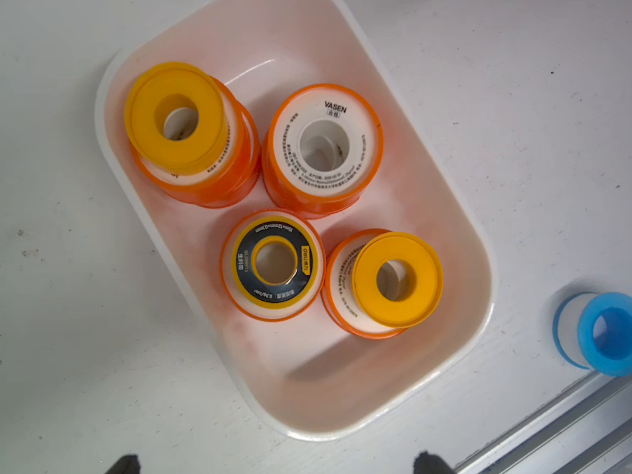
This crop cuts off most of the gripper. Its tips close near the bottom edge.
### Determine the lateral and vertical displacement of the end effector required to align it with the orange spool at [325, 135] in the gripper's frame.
It's 2.2 cm right and 5.8 cm up in the gripper's frame.

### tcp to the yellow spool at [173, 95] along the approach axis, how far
The yellow spool at [173, 95]: 16.4 cm.

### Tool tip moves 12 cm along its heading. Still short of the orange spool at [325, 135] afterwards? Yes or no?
Yes.

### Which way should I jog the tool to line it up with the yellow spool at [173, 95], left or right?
Left for the yellow spool at [173, 95].

